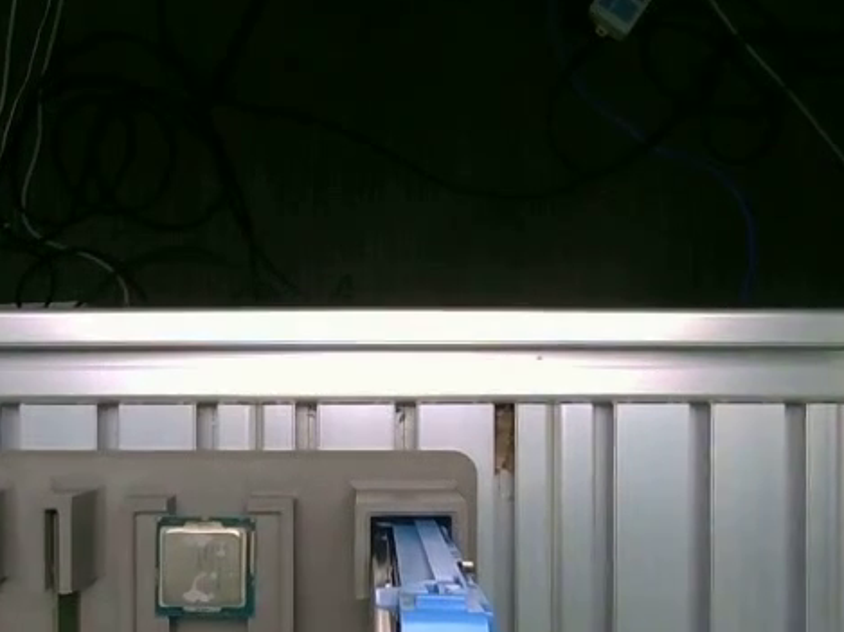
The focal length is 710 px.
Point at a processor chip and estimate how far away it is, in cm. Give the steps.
Position in the image: (202, 551)
Endpoints: (203, 615), (205, 520)
Span in pixels = √((205 - 203)² + (615 - 520)²) = 95 px
True span ≈ 3.6 cm
Depth = focal length · true span / span in pixels = 710 · 3.6 / 95 = 26.9 cm
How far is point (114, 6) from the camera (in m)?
1.11
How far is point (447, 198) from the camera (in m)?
1.12
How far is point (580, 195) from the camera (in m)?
1.12
